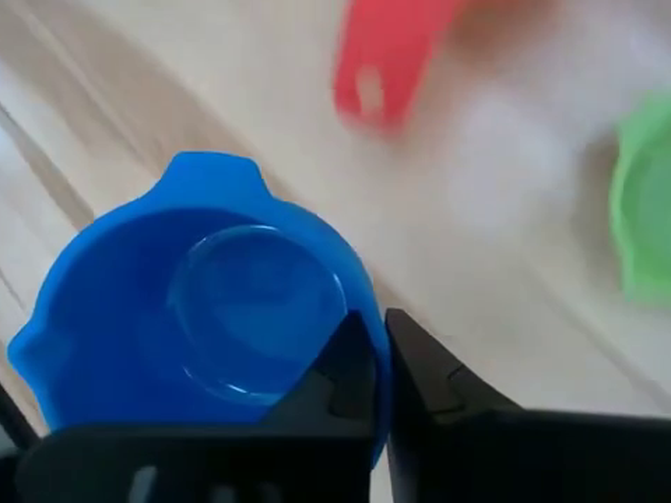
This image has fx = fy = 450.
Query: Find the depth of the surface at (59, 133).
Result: Approx. 0.253 meters.
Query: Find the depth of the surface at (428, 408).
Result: Approx. 0.062 meters.
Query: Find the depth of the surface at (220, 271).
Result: Approx. 0.123 meters.
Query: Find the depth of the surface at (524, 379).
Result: Approx. 0.172 meters.
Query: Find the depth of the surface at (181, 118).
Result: Approx. 0.225 meters.
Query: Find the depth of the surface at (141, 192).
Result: Approx. 0.235 meters.
